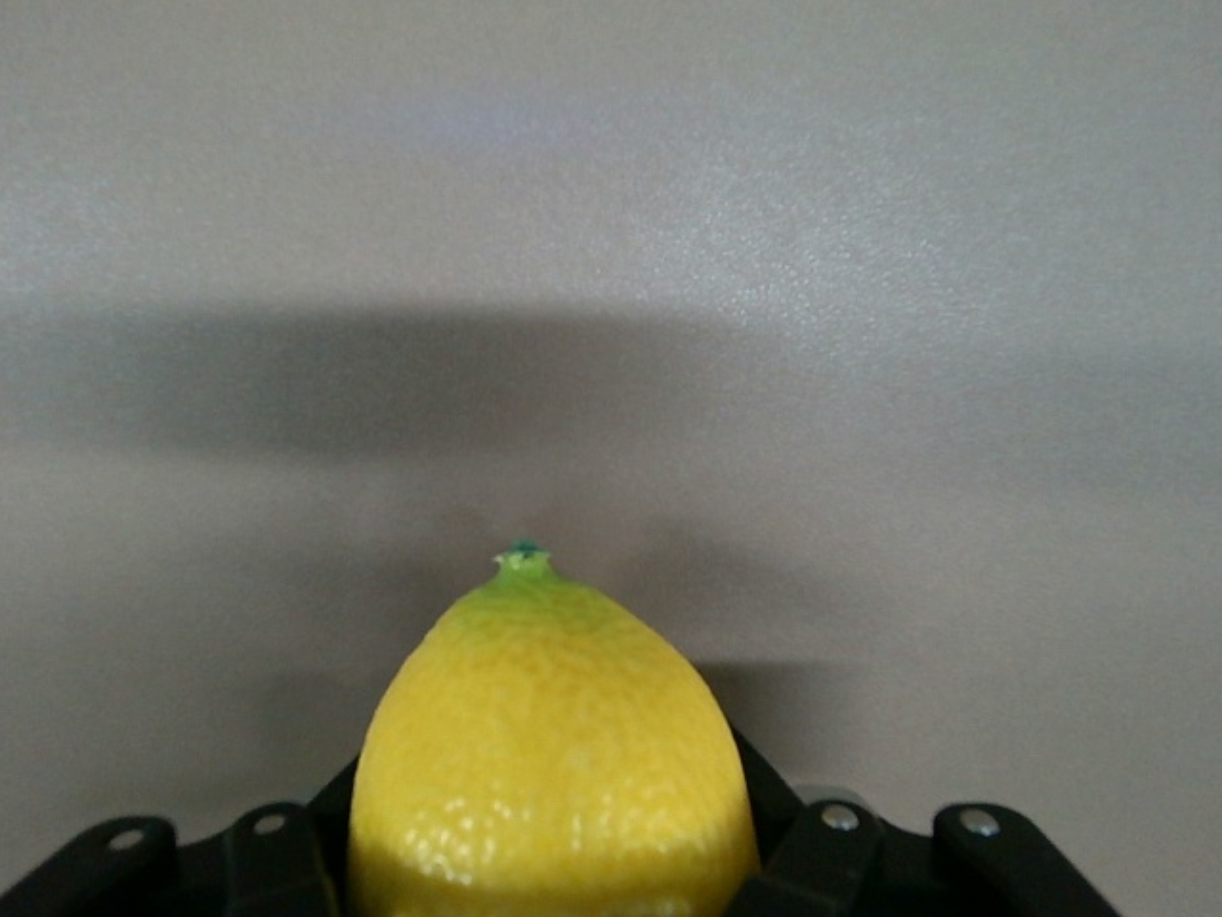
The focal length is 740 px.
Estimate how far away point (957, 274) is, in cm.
14.5
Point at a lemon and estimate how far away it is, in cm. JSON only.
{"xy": [548, 772], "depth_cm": 10.1}
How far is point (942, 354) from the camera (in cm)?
14.8
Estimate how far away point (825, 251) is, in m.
0.145
